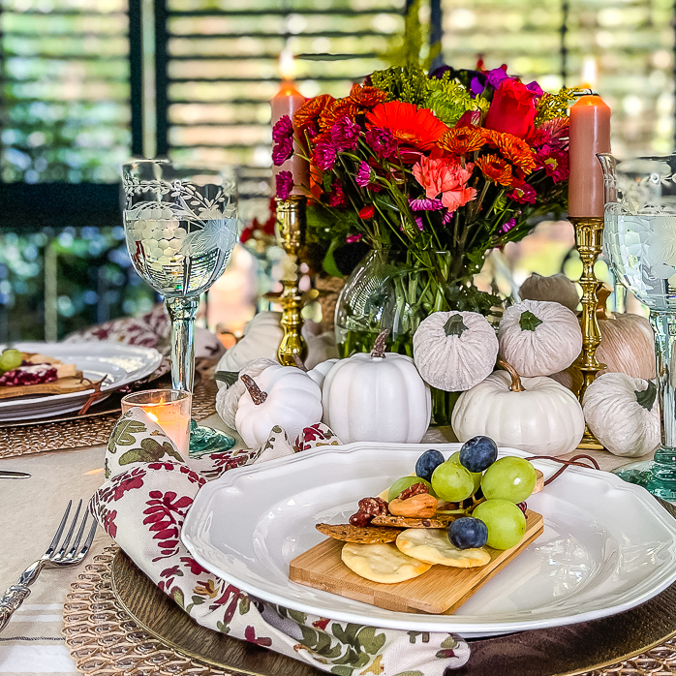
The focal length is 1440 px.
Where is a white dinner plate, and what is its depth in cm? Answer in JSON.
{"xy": [530, 586], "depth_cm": 82.0}
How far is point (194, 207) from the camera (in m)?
1.180
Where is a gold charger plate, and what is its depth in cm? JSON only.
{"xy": [483, 657], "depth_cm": 74.4}
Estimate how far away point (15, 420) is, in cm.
121.5
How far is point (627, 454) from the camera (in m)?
1.132
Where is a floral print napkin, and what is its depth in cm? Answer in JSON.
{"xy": [217, 603], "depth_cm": 77.5}
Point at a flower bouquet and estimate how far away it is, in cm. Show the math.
Location: (424, 186)
Endpoints: (338, 305), (534, 81)
Size in pixels = √((534 − 338)² + (305 − 81)²) = 298 px
True size ≈ 24.2 cm
Depth = focal length × true size / size in pixels = 1440 × 24.2 / 298 = 116.9 cm
